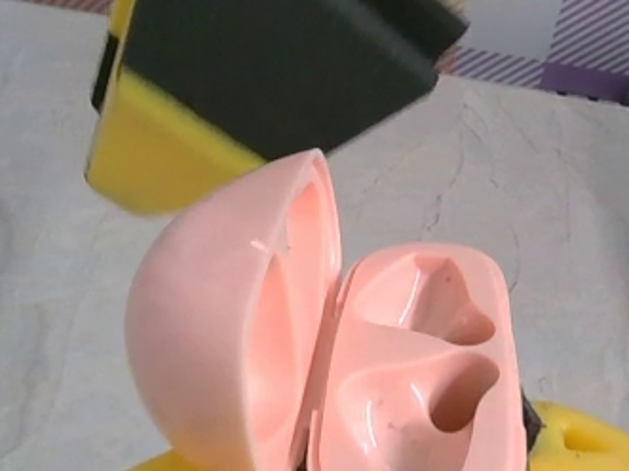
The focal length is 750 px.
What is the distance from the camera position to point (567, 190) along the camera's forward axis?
0.547m

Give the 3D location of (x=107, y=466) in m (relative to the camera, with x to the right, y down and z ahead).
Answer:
(-0.100, 0.113, 0.395)

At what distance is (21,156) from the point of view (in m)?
0.552

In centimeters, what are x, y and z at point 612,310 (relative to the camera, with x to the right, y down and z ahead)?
(19.3, 4.9, 46.9)

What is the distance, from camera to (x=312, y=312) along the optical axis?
0.087 metres

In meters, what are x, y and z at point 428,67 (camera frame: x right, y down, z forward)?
(0.021, -0.031, 0.136)

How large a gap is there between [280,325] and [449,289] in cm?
2.6

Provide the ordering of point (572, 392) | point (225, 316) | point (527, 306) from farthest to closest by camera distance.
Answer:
point (527, 306), point (572, 392), point (225, 316)

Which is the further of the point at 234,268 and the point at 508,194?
the point at 508,194

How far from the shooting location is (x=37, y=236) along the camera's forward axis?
0.500m

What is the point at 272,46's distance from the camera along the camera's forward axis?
129mm

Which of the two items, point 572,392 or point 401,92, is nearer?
point 401,92

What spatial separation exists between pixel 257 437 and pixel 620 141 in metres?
0.594

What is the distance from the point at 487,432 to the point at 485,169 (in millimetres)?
511

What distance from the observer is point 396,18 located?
13.5cm

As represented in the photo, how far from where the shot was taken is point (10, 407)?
416 millimetres

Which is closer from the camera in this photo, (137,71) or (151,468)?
(151,468)

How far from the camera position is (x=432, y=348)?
0.079m

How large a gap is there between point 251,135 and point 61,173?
0.435 meters

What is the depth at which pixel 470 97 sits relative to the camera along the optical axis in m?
0.626

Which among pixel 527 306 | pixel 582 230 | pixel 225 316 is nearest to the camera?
pixel 225 316
